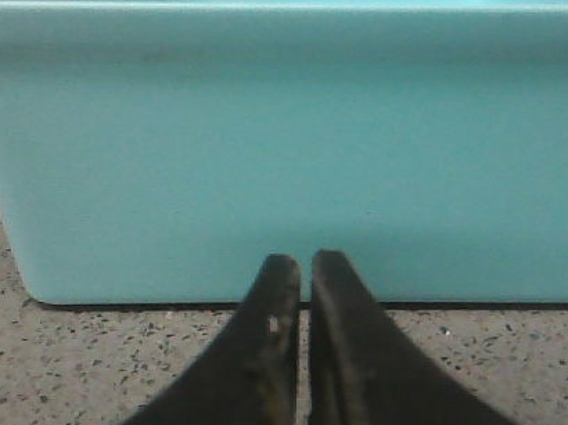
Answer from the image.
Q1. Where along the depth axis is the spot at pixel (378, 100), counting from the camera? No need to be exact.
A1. approx. 7 inches

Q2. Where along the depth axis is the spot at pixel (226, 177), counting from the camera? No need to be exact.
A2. approx. 8 inches

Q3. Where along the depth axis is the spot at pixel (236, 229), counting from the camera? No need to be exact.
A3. approx. 8 inches

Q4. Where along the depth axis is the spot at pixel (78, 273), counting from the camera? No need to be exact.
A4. approx. 9 inches

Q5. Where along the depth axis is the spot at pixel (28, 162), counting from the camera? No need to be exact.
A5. approx. 8 inches

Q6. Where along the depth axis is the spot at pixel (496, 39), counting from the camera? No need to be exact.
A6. approx. 7 inches

